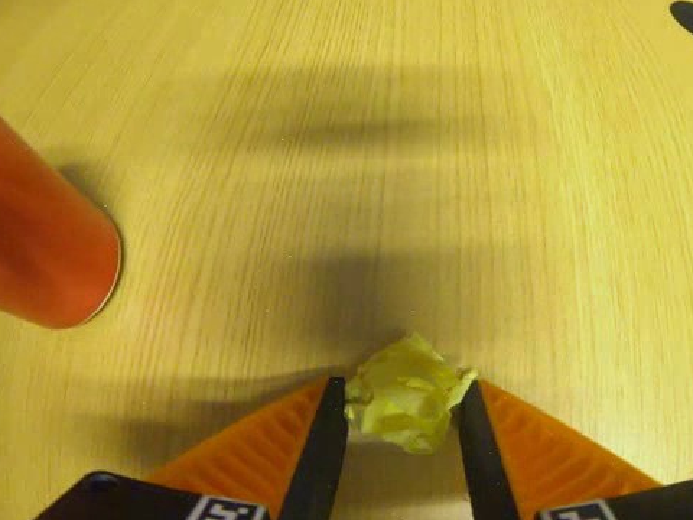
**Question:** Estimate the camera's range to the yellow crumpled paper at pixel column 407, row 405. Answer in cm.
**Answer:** Close to 13.6 cm.

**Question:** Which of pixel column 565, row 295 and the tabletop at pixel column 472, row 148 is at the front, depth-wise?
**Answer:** Pixel column 565, row 295 is nearer the lens.

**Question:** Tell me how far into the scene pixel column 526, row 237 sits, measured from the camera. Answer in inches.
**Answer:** Looks like 6.8 in.

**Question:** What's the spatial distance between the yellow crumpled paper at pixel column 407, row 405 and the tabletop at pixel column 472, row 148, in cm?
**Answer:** 12.4 cm or so.

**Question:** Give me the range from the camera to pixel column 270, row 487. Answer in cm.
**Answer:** Around 9.0 cm.

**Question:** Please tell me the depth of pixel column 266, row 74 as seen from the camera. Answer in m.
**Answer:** Roughly 0.215 m.

